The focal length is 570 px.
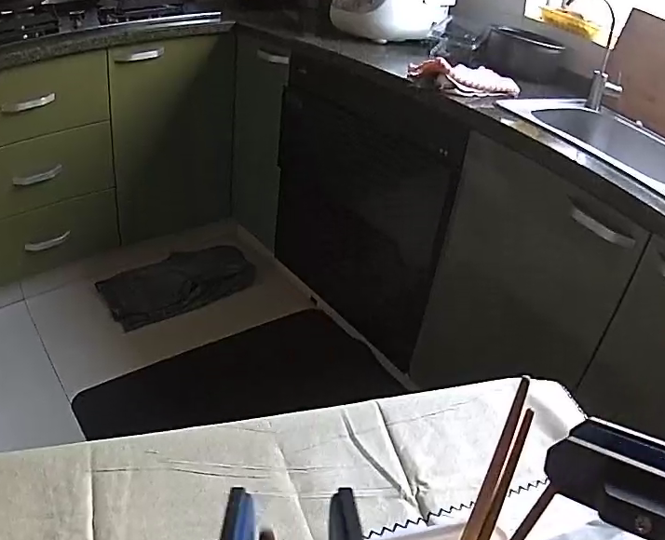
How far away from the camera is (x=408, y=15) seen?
139.2 centimetres

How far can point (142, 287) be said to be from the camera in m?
1.723

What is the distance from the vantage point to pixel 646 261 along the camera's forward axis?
0.826 meters

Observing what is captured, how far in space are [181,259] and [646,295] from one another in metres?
1.438

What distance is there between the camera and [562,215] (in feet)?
3.105

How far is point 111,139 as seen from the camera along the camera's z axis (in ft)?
5.094

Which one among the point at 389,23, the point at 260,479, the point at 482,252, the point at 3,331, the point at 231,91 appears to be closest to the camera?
the point at 260,479

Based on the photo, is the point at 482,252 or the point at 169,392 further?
the point at 169,392

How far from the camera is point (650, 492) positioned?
12.9cm

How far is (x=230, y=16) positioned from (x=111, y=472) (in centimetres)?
153.1

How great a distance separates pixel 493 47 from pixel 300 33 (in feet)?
1.637

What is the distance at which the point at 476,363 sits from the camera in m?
1.225

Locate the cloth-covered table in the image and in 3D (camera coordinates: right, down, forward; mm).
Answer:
(127, 502), at (-152, 168, 378)

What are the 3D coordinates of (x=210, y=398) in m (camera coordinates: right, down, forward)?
(-0.307, 0.318, 1.390)

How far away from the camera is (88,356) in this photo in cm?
147.4

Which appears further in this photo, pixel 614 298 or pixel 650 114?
pixel 650 114

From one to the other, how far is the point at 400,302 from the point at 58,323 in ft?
3.284

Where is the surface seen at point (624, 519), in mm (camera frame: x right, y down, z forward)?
(79, 62, 127)
